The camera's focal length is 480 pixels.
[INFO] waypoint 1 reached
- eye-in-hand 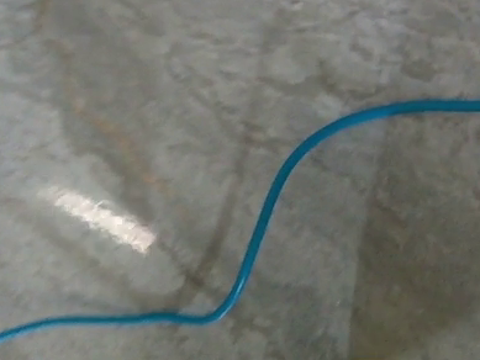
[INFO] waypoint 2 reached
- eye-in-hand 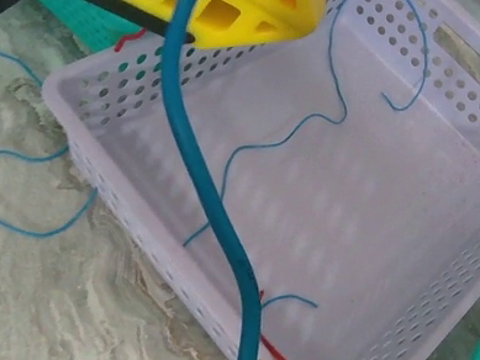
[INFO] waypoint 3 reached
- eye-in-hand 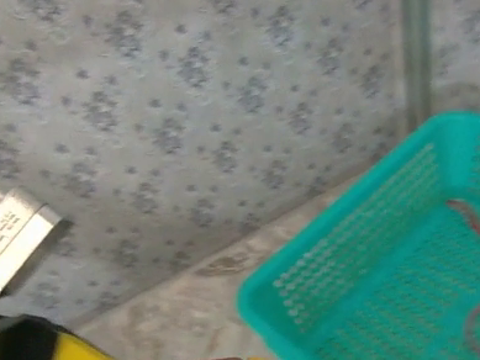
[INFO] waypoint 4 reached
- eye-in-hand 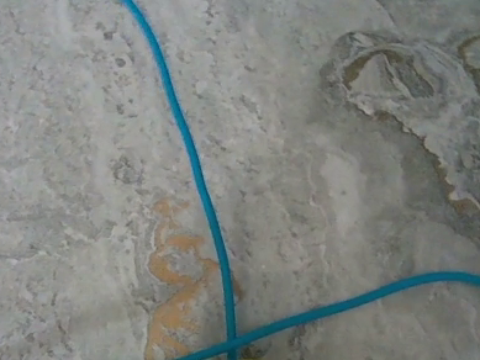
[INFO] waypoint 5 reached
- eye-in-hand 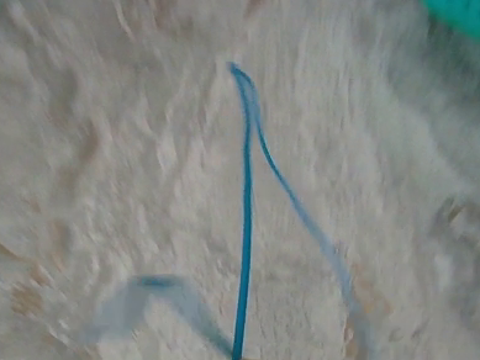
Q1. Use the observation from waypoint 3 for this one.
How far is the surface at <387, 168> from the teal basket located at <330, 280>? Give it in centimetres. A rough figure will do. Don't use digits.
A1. Thirteen centimetres

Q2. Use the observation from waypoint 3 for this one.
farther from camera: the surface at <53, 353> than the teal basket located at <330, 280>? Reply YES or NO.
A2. NO

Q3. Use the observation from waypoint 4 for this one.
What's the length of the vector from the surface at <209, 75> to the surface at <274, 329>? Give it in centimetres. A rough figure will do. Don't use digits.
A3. Six centimetres

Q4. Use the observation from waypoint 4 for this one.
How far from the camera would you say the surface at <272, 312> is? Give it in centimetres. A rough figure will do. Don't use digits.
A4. Ten centimetres

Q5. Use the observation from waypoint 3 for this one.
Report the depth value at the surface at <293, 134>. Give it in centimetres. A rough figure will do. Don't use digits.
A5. Sixty-six centimetres

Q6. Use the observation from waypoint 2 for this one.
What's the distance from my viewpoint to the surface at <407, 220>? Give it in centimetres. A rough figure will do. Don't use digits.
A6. Thirty-nine centimetres

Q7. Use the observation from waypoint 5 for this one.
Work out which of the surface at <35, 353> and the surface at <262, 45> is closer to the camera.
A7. The surface at <35, 353>

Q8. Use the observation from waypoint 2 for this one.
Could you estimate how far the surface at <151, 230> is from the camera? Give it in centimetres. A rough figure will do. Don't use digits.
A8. Twenty-five centimetres

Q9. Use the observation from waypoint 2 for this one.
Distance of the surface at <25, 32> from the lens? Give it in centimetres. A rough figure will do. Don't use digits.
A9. Thirty-nine centimetres

